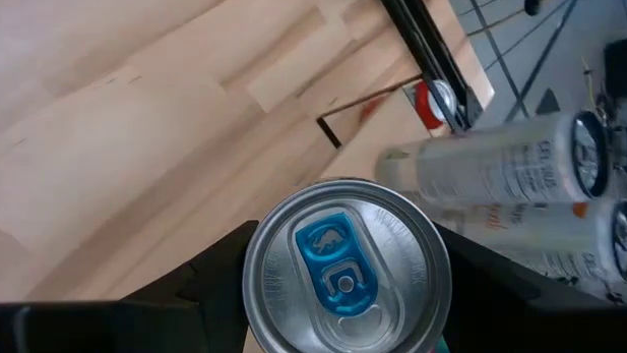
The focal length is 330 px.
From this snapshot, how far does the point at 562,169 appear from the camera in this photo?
0.188m

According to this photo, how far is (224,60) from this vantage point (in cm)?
38.9

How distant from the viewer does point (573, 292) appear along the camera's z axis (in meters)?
0.061

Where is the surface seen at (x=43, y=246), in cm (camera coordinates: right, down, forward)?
(-23.7, 6.1, 28.3)

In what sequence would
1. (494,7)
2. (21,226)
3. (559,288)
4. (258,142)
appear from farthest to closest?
(494,7) → (258,142) → (21,226) → (559,288)

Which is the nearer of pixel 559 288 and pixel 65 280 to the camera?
pixel 559 288

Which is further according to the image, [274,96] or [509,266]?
[274,96]

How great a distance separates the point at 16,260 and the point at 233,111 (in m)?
0.245

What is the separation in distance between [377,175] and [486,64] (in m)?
2.442

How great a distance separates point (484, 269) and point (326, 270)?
35 millimetres

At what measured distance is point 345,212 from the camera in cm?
8.3

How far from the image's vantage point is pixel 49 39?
0.296 metres

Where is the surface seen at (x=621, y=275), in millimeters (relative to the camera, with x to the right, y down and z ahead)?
(197, 63, 211)

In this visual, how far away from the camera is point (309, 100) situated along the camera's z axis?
0.453 meters

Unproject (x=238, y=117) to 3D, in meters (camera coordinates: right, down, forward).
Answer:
(-0.090, -0.071, 0.393)

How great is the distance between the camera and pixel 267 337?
3.06 inches

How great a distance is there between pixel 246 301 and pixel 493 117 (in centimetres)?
261.8

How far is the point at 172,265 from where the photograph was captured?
34.0cm

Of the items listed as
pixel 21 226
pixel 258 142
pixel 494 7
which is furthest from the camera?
pixel 494 7

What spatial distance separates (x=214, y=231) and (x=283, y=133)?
5.83 inches

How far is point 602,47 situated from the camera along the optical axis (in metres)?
3.793

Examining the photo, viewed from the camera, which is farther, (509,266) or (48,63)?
(48,63)

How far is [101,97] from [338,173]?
0.796 feet
